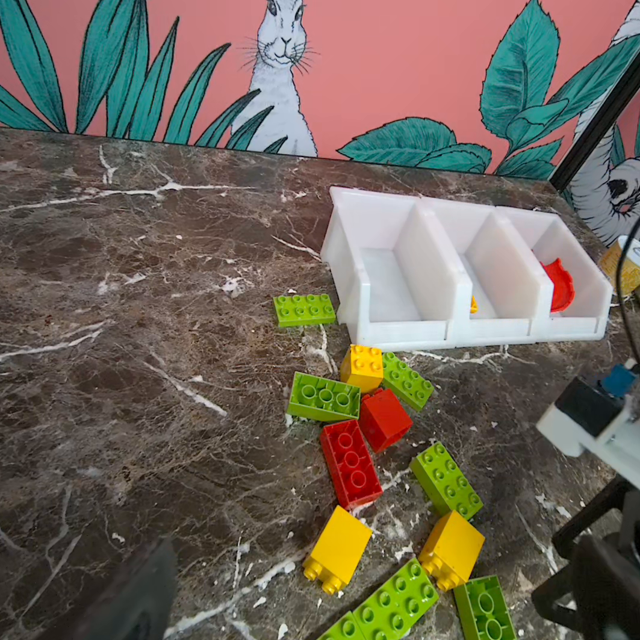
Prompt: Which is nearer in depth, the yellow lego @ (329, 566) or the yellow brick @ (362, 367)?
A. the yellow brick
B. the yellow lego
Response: B

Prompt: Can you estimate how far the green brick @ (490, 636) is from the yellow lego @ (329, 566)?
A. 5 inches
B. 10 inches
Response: A

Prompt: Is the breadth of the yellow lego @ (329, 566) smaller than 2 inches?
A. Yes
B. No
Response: A

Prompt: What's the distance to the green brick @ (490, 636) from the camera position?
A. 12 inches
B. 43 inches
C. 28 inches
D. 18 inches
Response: A

